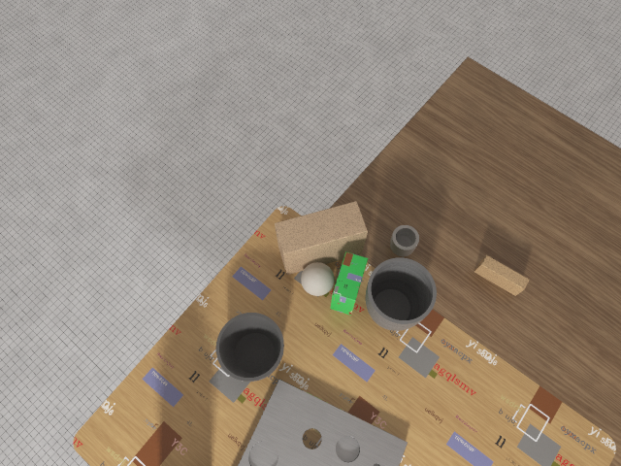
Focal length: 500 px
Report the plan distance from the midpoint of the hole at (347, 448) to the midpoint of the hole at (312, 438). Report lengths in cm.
4 cm.
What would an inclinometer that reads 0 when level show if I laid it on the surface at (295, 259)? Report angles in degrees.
90 degrees.
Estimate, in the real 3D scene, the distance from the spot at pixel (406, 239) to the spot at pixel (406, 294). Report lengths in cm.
8 cm.
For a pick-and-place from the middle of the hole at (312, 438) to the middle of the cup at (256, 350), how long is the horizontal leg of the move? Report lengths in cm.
11 cm.
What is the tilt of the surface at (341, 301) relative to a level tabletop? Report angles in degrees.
89 degrees.
